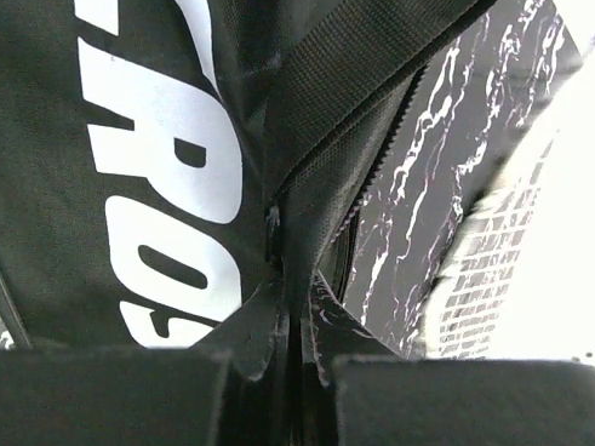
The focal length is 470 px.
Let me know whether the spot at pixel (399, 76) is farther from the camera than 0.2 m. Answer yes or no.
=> no
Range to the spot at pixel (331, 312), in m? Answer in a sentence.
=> The distance from the camera to the spot at pixel (331, 312) is 0.100 m.
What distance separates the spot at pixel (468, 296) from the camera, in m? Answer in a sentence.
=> In camera coordinates, the spot at pixel (468, 296) has a depth of 0.609 m.
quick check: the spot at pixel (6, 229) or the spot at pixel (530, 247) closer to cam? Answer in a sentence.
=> Of the spot at pixel (6, 229) and the spot at pixel (530, 247), the lower depth value goes to the spot at pixel (6, 229).
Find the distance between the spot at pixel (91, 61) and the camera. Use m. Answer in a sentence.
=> The camera sees the spot at pixel (91, 61) at a depth of 0.190 m.
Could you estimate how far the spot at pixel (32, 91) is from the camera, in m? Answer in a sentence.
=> The spot at pixel (32, 91) sits 0.188 m from the camera.
